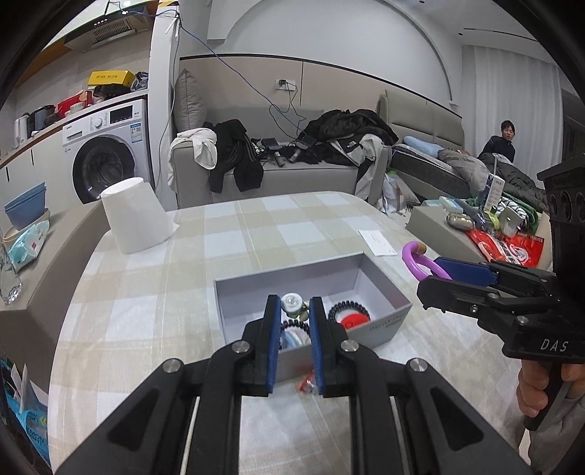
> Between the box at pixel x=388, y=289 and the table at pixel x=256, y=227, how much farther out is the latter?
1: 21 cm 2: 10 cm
1
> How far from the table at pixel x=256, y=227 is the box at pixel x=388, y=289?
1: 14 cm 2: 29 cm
2
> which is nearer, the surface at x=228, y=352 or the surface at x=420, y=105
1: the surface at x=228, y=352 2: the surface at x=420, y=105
1
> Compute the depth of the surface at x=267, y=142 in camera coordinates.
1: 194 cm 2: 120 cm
2
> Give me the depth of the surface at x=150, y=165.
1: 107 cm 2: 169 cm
1
